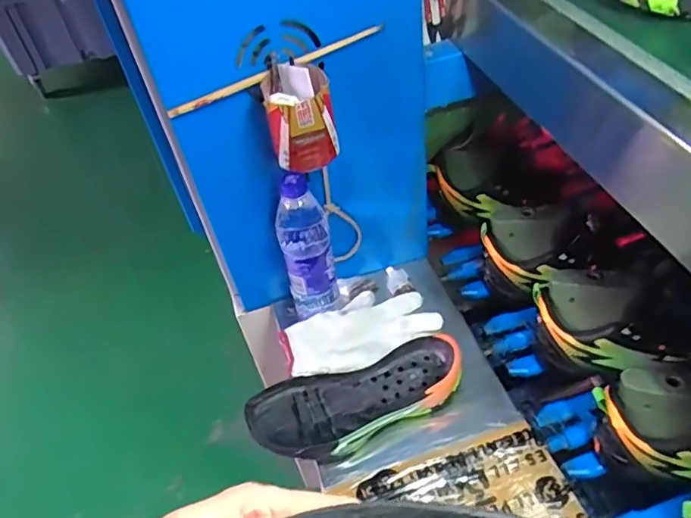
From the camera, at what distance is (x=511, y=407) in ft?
2.151

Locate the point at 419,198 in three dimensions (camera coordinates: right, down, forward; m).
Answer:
(0.100, -0.081, 0.776)

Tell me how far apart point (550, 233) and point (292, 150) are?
0.356 metres

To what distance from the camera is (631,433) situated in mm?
571

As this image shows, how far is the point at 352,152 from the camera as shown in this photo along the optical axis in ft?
2.356

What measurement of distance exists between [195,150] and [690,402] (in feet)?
1.863

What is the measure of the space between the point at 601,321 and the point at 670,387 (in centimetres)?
11.7

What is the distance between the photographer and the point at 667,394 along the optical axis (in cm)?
54.5

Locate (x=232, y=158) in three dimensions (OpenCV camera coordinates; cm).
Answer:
(-13.5, -12.0, 69.0)

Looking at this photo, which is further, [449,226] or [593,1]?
[449,226]

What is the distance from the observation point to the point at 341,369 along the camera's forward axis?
706 mm

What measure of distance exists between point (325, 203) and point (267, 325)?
0.229m

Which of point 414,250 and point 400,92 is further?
point 414,250

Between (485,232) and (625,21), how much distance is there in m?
0.314

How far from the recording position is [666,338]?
0.640 metres

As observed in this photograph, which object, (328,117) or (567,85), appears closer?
(328,117)

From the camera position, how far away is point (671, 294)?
626 mm

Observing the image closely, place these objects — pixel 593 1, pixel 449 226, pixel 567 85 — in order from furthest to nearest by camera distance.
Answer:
pixel 449 226
pixel 567 85
pixel 593 1

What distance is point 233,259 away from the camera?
84.2 cm

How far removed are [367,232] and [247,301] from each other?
0.226 m

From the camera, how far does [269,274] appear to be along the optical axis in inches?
34.30

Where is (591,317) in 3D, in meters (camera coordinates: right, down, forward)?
(0.279, 0.067, 0.654)

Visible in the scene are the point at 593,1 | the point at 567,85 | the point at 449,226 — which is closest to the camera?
the point at 593,1
